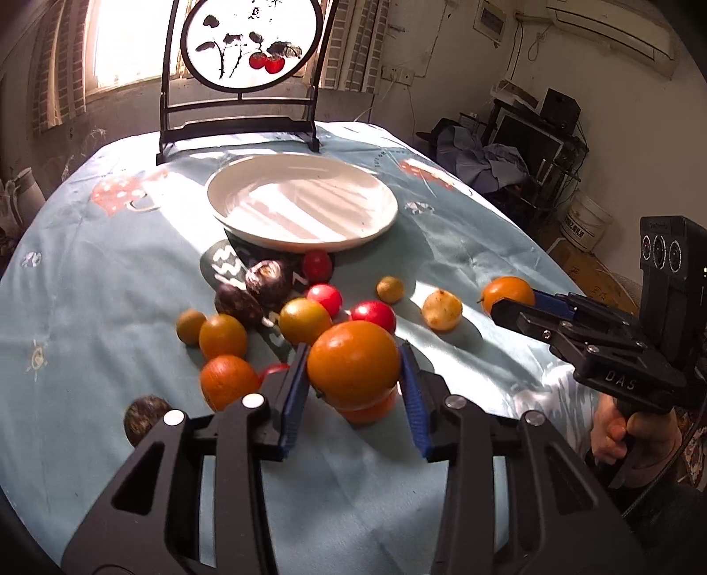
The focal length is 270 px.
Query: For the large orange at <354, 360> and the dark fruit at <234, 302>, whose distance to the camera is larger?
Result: dark fruit
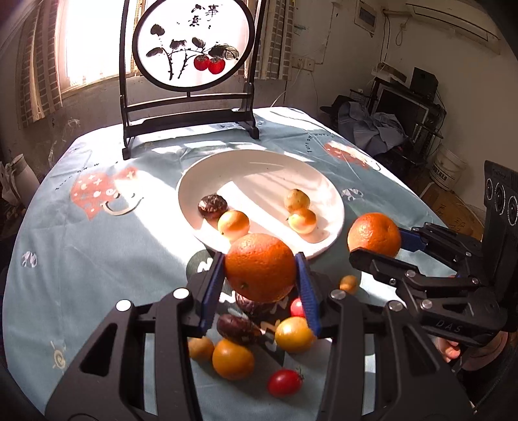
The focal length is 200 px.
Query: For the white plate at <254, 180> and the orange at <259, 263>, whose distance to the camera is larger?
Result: white plate
